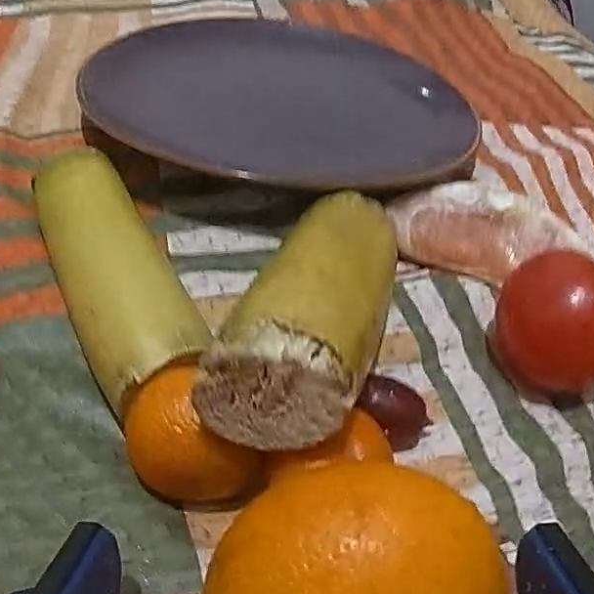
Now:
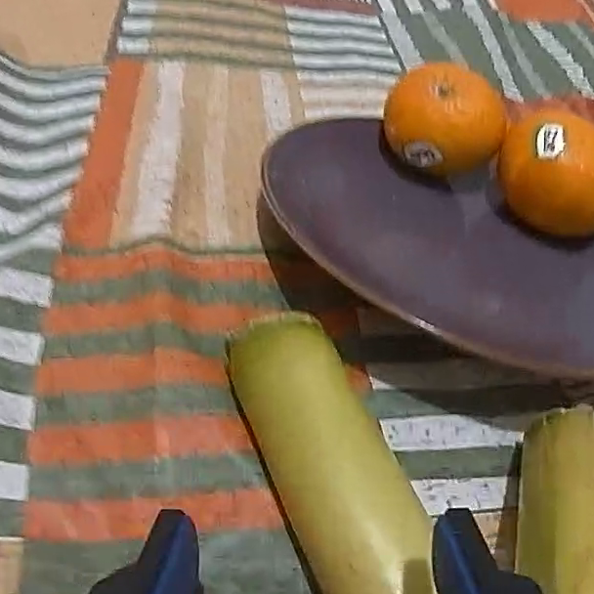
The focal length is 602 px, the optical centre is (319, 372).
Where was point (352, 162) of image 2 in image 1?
[174, 59]
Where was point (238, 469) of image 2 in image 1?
[35, 274]
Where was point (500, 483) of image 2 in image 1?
hidden
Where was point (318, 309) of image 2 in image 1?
[126, 165]
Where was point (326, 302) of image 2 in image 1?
[134, 158]
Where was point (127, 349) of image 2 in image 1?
out of view
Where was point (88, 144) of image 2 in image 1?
out of view
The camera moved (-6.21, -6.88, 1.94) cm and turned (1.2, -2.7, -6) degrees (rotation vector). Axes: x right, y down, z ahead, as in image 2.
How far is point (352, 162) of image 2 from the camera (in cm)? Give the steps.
In image 1: (174, 59)
Lens distortion: too large to triangulate
Estimated depth ≈ 27.2 cm
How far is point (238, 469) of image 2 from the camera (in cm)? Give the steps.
In image 1: (35, 274)
Lens distortion: too large to triangulate
Estimated depth ≈ 18.0 cm
